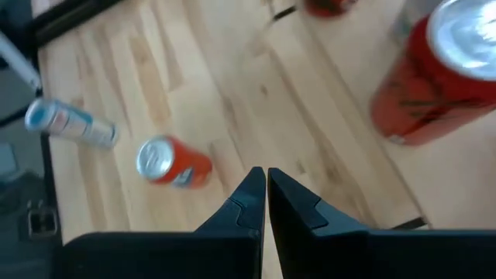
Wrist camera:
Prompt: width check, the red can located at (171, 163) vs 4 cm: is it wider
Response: Yes

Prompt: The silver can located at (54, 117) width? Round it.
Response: About 5 cm

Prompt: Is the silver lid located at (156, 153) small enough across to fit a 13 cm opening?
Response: Yes

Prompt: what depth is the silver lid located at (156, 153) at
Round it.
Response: About 32 cm

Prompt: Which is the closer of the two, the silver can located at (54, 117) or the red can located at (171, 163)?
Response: The red can

